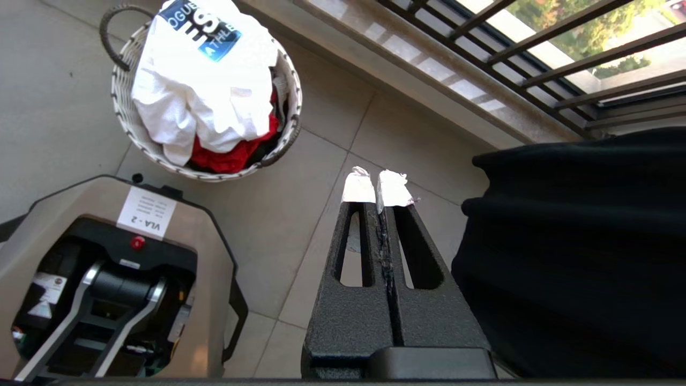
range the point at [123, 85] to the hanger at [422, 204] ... No hanger visible
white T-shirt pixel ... [203, 80]
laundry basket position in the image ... [126, 129]
